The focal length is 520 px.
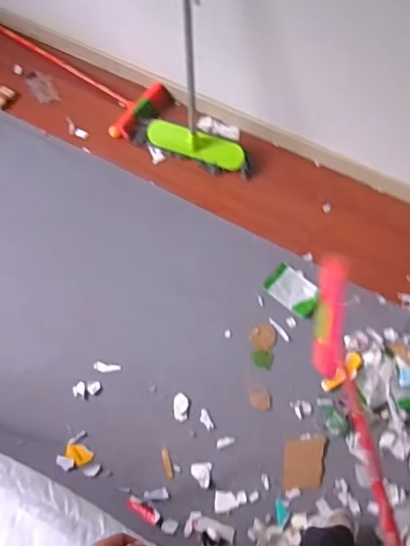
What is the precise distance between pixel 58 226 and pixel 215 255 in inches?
21.95

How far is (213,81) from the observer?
65.84 inches

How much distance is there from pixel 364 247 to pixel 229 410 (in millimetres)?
691

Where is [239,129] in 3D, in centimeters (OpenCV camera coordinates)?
(13.1, -52.4, 187.7)

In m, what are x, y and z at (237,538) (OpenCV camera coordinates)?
(0.090, 0.709, 1.405)

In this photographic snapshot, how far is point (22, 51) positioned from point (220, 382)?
1478mm

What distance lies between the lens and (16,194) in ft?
6.156

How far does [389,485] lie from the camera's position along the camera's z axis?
4.606 ft

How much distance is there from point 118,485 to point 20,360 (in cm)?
48.6

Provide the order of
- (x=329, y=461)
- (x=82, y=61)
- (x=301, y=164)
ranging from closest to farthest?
(x=329, y=461), (x=301, y=164), (x=82, y=61)

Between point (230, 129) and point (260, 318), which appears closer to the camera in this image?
point (260, 318)

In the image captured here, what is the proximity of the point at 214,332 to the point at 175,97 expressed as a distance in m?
0.892

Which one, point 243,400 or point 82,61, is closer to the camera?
point 243,400

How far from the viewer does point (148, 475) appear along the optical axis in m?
1.490

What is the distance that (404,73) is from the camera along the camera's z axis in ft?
5.134

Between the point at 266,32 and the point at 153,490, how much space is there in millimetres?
1395

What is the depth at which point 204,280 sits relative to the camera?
1.686m

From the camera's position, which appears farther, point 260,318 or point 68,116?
point 68,116

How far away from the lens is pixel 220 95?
1.716m

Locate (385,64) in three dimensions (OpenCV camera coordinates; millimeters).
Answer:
(570, -658, 1575)

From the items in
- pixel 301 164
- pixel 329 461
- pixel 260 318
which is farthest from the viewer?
pixel 301 164

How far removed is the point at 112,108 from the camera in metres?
1.934

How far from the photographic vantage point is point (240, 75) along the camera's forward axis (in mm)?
1691
